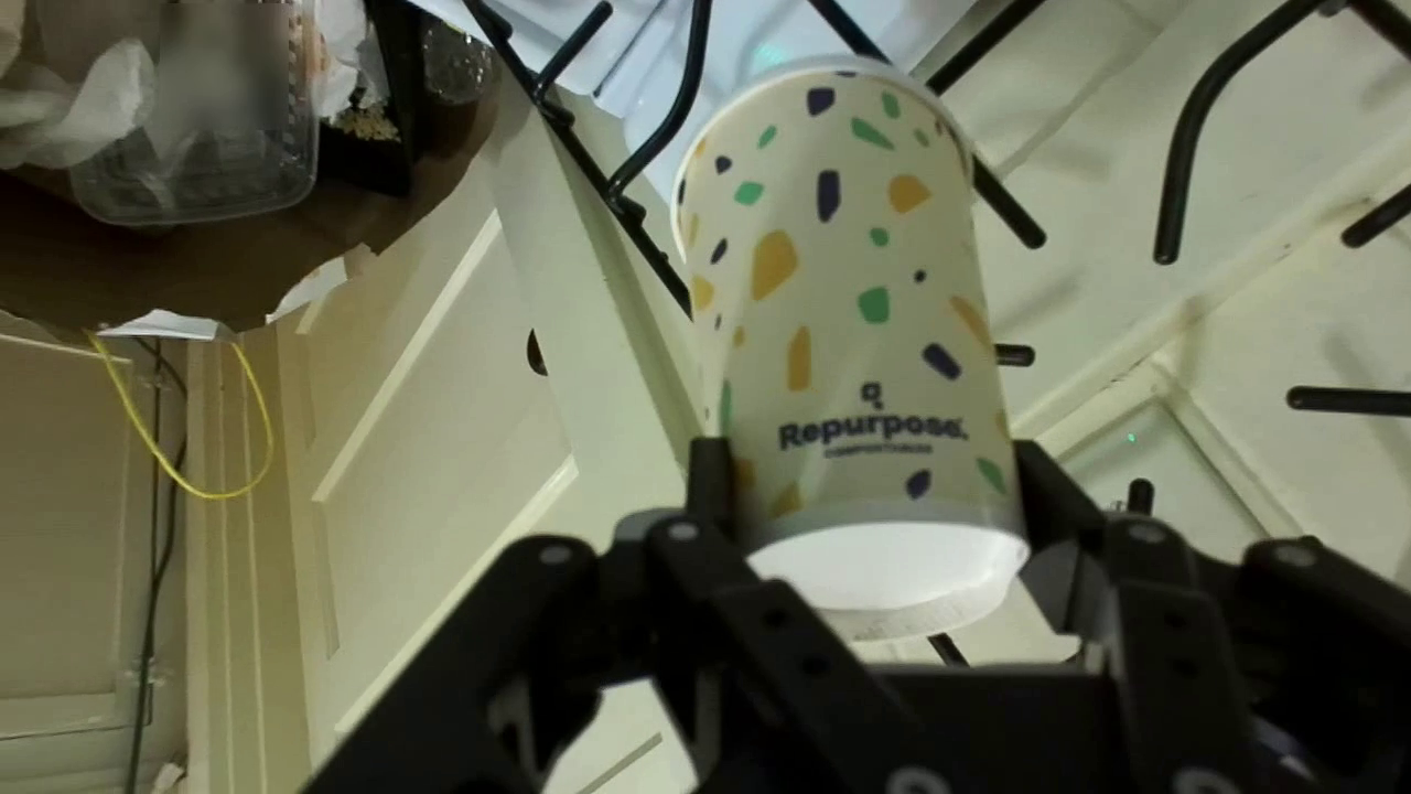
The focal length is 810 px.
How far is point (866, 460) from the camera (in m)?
0.14
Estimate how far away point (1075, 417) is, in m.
0.34
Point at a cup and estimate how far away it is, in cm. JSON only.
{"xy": [842, 298], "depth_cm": 15.5}
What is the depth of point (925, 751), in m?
0.07
